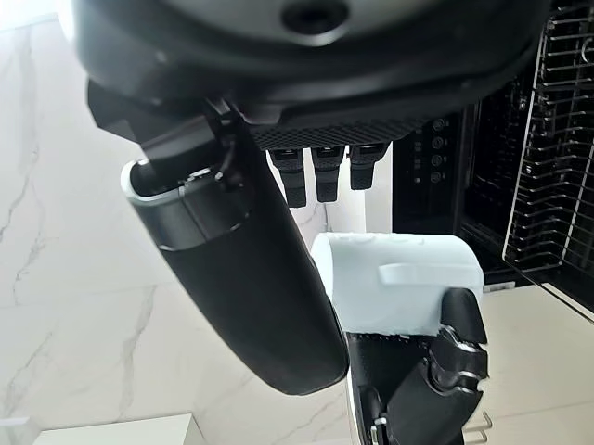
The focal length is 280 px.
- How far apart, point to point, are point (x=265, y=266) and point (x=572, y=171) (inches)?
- approximately 22.2 inches
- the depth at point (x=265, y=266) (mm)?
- approximately 75 millimetres
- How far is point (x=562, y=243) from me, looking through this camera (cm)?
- approximately 46.2 centimetres
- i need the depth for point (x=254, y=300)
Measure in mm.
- approximately 77 millimetres
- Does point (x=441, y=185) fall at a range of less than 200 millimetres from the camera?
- no
